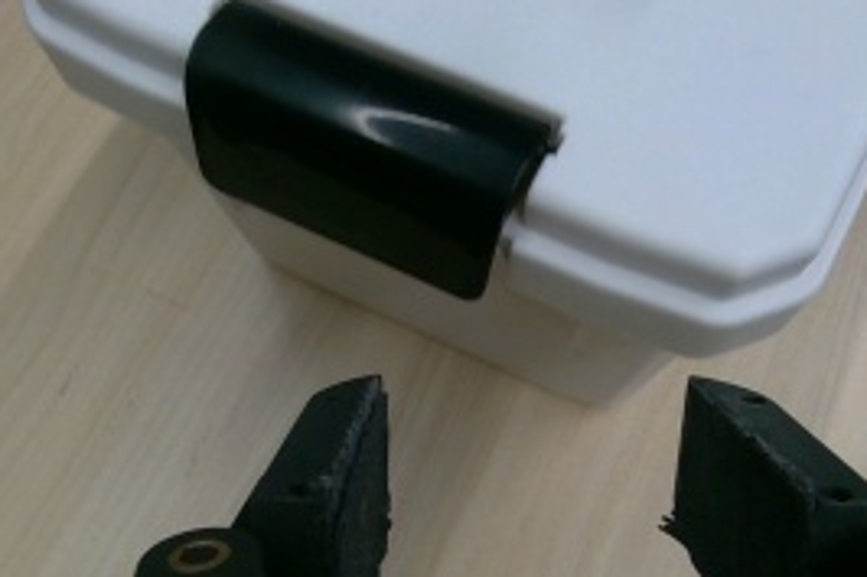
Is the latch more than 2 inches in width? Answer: No.
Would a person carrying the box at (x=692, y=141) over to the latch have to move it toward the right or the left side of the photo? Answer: Left.
